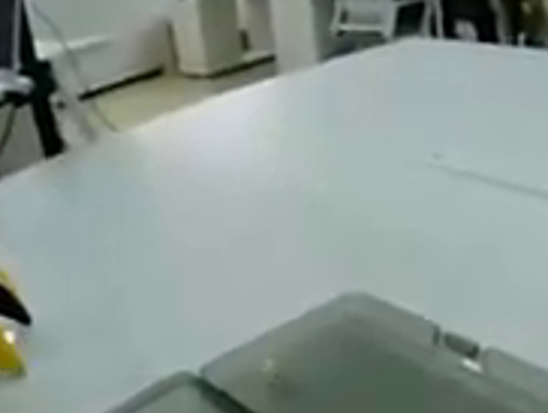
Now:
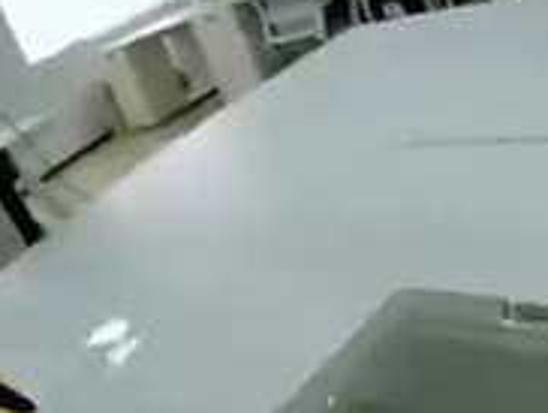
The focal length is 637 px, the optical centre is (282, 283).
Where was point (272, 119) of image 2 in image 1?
[312, 102]
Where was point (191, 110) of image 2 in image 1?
[243, 70]
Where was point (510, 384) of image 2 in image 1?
[412, 401]
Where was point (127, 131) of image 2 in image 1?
[177, 74]
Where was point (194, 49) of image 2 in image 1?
[263, 13]
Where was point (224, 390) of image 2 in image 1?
[172, 336]
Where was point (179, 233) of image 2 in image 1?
[183, 185]
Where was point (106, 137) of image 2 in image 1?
[154, 74]
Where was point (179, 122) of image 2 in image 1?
[228, 79]
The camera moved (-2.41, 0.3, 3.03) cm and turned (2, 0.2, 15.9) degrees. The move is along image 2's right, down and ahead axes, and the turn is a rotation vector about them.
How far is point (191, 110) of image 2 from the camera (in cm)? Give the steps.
Same point in image 1: (243, 70)
Lens distortion: too large to triangulate
Depth by eye ≈ 458.4 cm
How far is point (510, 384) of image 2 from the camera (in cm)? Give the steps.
Same point in image 1: (412, 401)
Lens distortion: too large to triangulate
Depth by eye ≈ 26.2 cm
